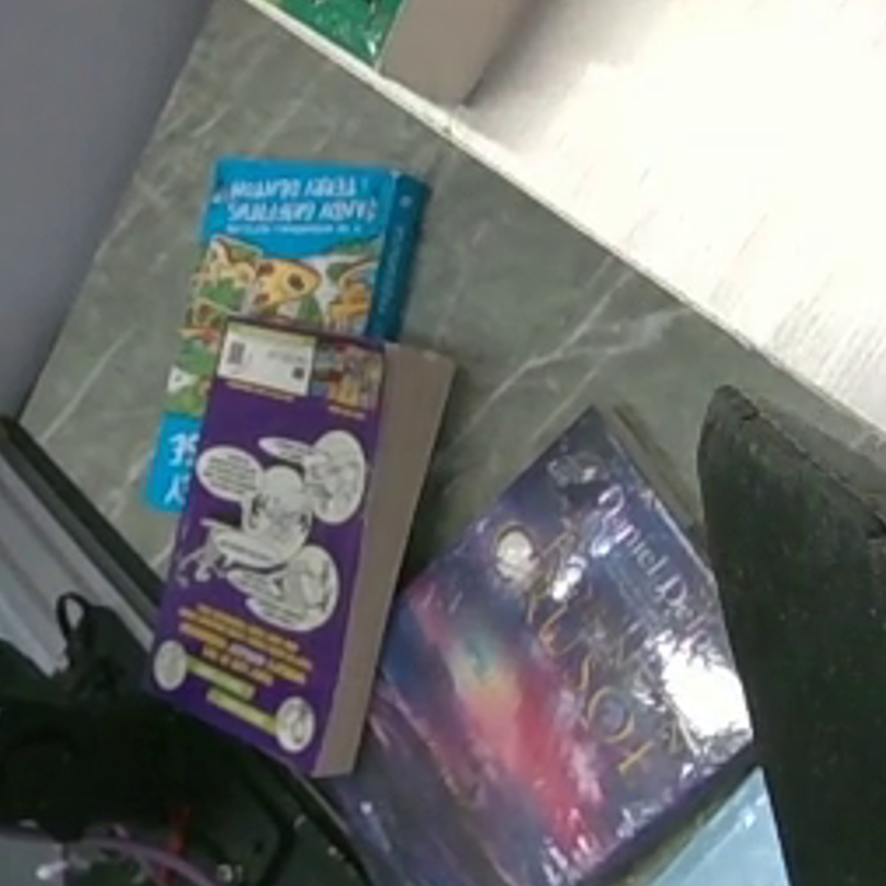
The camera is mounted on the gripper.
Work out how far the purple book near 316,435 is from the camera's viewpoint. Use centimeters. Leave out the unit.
65.8
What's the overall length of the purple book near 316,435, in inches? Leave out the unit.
7.7
